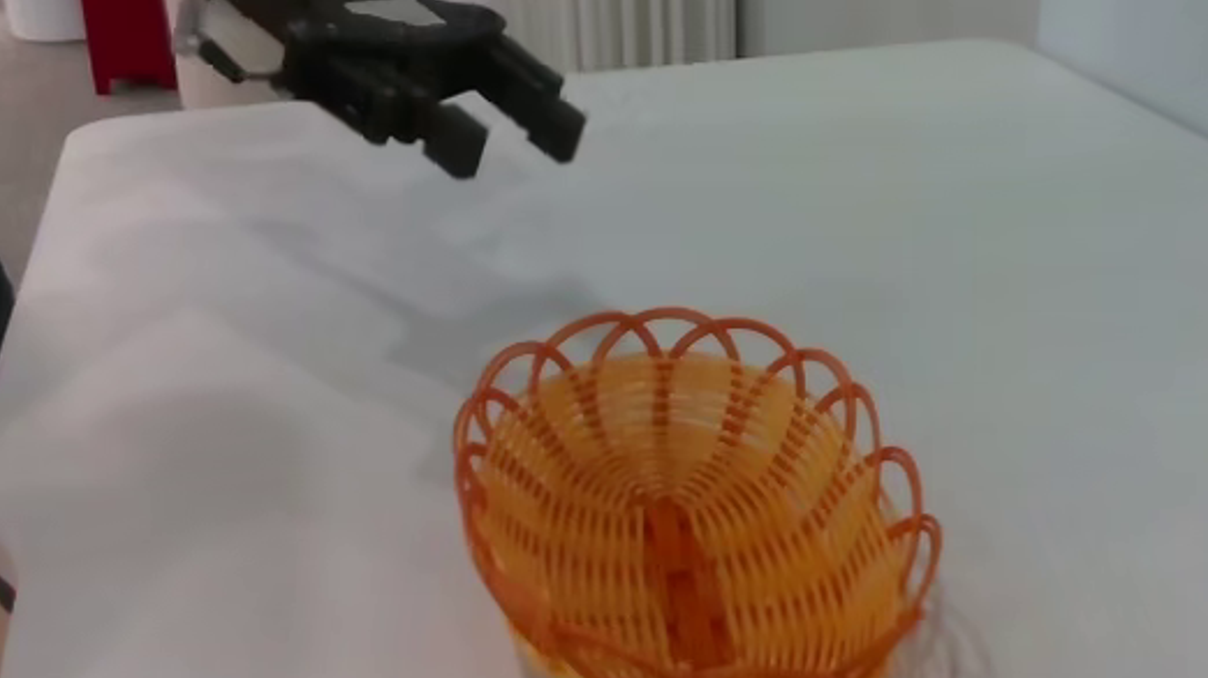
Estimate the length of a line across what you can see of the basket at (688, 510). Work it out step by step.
Physical size ≈ 12.3 cm
Opposite edges: (463, 519), (933, 519)
Size in the image = 933 − 463 = 470 px
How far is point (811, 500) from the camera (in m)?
0.420
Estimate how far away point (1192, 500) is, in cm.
45.1
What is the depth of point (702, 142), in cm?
76.8
